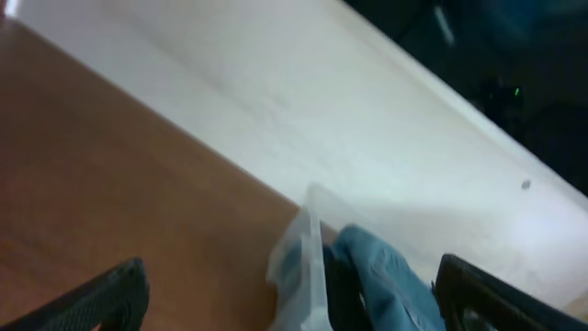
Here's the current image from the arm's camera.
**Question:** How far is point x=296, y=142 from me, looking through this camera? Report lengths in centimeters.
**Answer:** Around 63.7 centimeters

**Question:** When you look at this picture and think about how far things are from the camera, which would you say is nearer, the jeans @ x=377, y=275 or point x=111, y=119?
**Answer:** The jeans @ x=377, y=275

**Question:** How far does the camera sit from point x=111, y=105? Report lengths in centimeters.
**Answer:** Around 54.4 centimeters

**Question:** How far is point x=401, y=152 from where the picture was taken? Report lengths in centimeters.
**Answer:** Around 62.8 centimeters

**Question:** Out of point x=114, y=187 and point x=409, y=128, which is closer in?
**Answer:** Point x=114, y=187

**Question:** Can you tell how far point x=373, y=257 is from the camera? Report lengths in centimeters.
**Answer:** Around 35.3 centimeters

